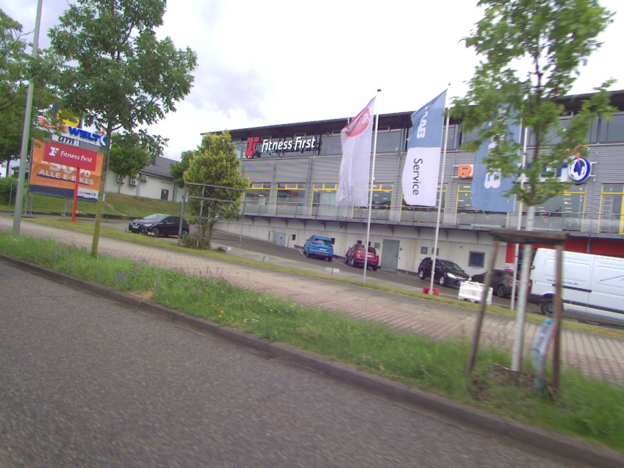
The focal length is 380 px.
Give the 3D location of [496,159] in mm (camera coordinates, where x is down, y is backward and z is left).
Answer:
(-871, -4600, -2253)

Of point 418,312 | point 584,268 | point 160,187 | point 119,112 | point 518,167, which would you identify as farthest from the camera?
point 160,187

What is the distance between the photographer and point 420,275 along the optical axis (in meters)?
24.9

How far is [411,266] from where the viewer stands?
27859mm

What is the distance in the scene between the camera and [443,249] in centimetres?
2657

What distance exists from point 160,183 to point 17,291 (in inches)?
2010

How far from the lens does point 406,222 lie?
28.8 meters

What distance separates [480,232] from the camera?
25.1 metres

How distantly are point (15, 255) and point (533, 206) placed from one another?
1212 cm

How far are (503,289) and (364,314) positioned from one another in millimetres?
15860

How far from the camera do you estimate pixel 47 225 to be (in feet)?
81.9

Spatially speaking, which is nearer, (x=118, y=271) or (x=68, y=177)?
(x=118, y=271)

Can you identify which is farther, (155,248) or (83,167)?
(83,167)

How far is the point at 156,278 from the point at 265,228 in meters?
29.5

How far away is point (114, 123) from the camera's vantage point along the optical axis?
955cm

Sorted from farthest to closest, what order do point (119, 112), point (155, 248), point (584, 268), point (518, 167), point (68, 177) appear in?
point (68, 177) > point (155, 248) > point (584, 268) > point (119, 112) > point (518, 167)

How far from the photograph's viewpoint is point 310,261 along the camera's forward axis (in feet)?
80.6

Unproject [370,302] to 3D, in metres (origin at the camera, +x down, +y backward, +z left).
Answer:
(1.63, -9.44, -1.47)

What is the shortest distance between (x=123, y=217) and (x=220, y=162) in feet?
91.6

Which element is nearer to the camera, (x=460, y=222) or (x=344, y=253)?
(x=460, y=222)

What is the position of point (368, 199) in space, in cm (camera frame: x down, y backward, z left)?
(-123, -1427, -213)

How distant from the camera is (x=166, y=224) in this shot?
24.8m

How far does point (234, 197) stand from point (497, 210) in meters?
12.3
